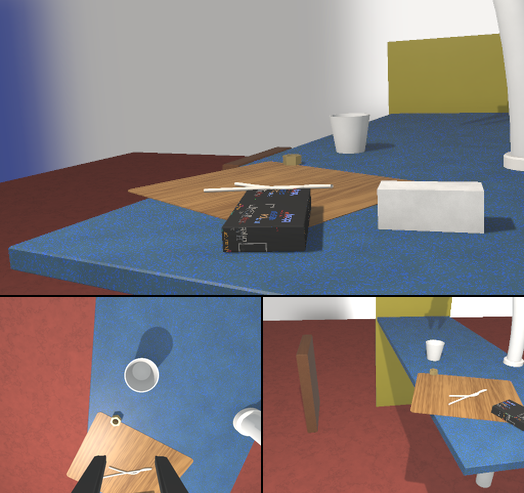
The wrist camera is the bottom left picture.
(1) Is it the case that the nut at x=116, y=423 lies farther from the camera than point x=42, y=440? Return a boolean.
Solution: false
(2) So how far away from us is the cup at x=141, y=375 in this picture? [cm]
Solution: 46.1 centimeters
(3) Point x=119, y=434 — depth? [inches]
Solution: 20.9 inches
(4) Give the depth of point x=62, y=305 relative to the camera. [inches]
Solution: 44.6 inches
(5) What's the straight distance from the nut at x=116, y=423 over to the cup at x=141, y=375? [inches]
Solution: 7.2 inches
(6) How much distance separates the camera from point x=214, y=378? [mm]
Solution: 453 millimeters
